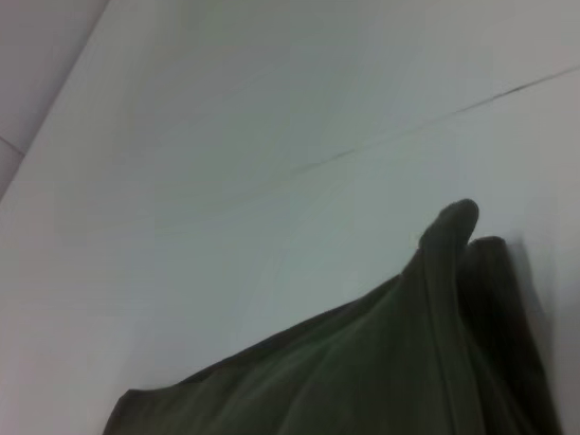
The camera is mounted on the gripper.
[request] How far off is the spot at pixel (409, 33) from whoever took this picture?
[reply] About 43.5cm from the camera.
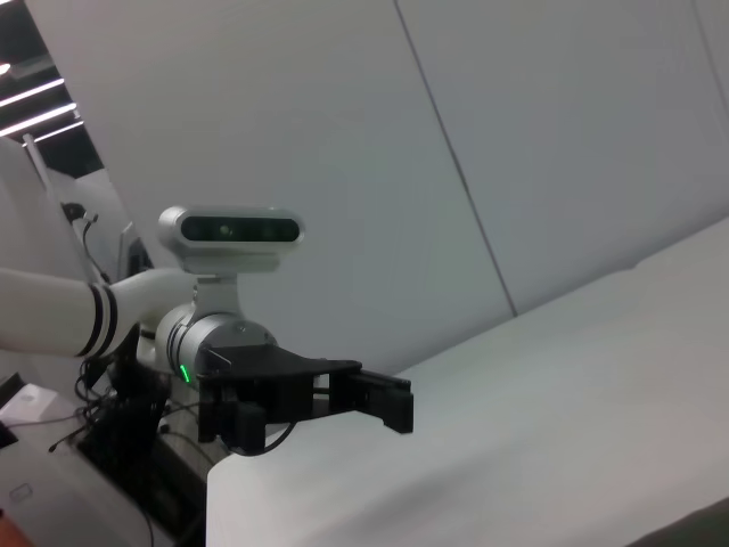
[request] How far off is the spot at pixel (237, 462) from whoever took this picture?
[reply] About 81.5cm from the camera.
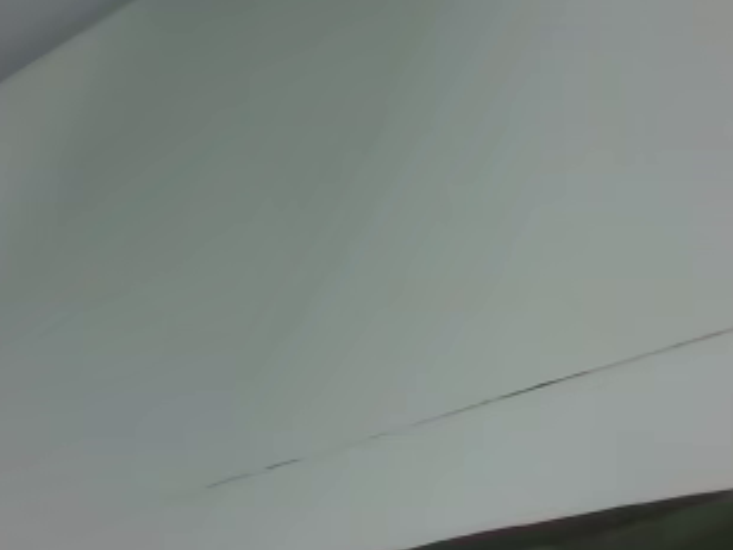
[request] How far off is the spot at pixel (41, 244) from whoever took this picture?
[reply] About 88.6cm from the camera.
